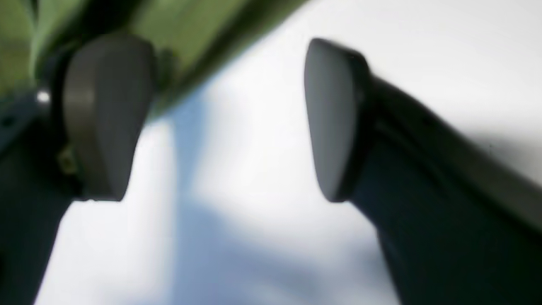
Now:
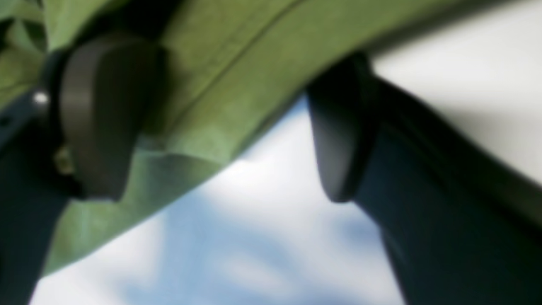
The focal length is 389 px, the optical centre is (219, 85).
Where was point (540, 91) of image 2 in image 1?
[356, 19]
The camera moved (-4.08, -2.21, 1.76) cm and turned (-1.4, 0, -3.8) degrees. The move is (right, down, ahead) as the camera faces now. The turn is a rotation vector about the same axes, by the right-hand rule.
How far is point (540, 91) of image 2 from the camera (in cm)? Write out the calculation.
In image 1: (356, 19)
Lens distortion: small
Without the rotation = (356, 19) rotated by (1.4, 0, 3.8) degrees = (361, 18)
Shift in x = 361 − 540 = -179 px
Pixels from centre = 361 − 219 = 142 px
Depth = (focal length × move right − pixels from centre × move ahead) / shift = (389 × (-4.08) − 142 × 1.76) / (-179) = (-1587.12 − 249.92) / (-179) = -1837.04 / (-179) = 10.3 cm
